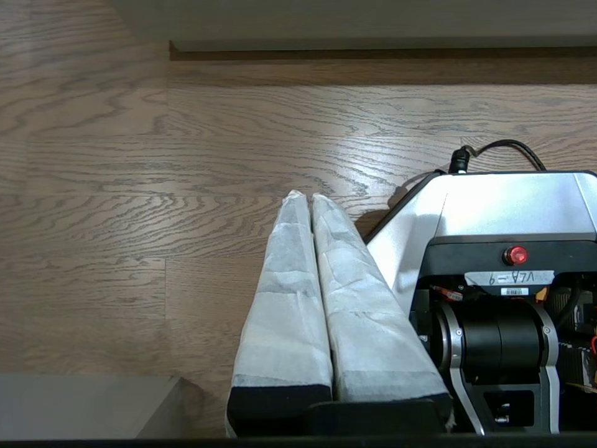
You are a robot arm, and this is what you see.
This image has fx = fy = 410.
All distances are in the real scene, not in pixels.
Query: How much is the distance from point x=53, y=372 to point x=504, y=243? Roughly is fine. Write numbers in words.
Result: Eighty-nine centimetres
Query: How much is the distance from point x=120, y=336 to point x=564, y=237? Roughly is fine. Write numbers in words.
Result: Eighty-two centimetres
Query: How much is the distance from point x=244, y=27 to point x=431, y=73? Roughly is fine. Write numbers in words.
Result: Forty-one centimetres
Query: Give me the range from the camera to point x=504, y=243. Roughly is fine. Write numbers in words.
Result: Sixty-one centimetres
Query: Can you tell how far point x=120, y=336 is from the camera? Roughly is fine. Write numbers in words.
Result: Eighty-two centimetres
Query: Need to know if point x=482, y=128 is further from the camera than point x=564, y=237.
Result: Yes
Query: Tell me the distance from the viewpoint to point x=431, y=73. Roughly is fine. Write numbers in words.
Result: Eighty-seven centimetres
